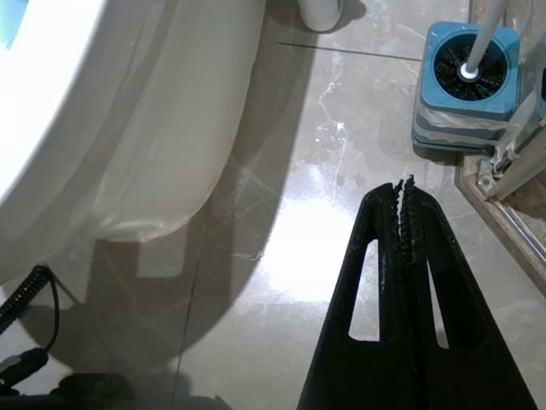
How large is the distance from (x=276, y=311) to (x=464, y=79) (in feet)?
1.23

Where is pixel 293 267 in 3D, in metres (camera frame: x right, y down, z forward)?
(0.029, 0.085, 0.652)

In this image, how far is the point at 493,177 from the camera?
0.57 m

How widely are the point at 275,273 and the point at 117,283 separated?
0.22 metres

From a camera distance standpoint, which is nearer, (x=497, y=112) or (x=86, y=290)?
(x=497, y=112)

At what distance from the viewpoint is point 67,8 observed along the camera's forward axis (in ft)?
0.99

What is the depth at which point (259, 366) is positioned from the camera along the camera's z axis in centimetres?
63.4

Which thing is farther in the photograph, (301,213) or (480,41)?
(301,213)

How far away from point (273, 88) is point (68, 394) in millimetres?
466

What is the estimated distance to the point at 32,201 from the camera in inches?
12.26

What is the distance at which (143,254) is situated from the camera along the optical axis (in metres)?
0.70

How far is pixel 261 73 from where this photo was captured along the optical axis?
712 millimetres

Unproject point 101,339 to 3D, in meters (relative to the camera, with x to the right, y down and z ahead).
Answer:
(-0.228, 0.183, 0.686)

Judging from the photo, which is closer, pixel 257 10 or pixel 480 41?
pixel 480 41

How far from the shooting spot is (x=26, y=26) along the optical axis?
303 millimetres

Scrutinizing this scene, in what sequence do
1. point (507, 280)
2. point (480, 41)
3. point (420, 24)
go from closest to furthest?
point (480, 41), point (507, 280), point (420, 24)

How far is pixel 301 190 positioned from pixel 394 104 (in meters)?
0.18

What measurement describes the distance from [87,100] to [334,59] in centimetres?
45.9

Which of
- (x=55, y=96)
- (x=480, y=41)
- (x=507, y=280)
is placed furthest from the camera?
(x=507, y=280)

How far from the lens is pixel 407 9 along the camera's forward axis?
69.6 cm

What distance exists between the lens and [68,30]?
298 mm

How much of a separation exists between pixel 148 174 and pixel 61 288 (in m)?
0.30

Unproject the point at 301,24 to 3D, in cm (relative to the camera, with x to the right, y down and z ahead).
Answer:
(4.4, -26.5, 71.7)
